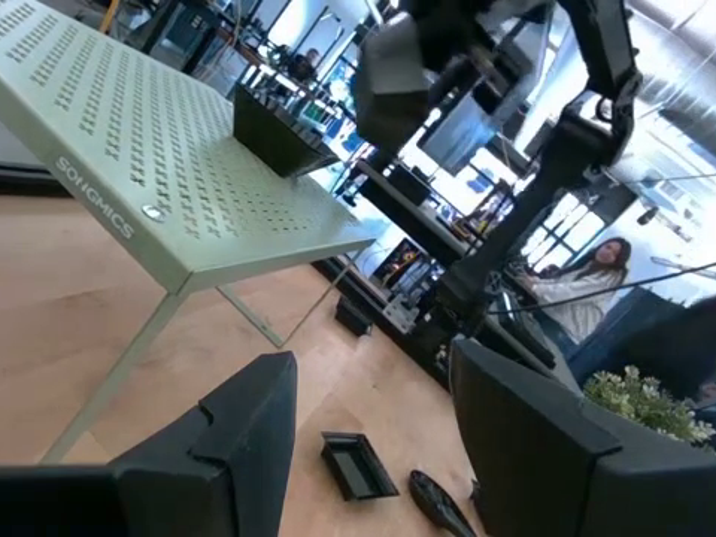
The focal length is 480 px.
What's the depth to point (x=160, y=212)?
17.5 centimeters
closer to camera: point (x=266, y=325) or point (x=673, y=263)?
point (x=266, y=325)
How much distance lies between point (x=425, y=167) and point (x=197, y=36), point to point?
289.1 centimeters
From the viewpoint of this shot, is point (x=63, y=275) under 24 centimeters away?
no
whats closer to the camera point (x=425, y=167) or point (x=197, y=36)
point (x=425, y=167)
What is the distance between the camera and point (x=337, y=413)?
47.0 centimeters
